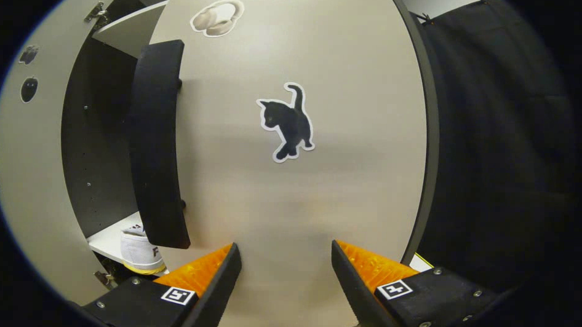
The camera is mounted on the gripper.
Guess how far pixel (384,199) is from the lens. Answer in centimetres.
15.2 cm.
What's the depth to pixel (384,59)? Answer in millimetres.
132 mm.
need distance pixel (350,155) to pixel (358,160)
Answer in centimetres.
0.8 cm.
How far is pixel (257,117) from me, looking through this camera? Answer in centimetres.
12.7 cm.
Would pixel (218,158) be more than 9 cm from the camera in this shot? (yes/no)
Yes.
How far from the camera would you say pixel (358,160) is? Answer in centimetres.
14.3 cm.
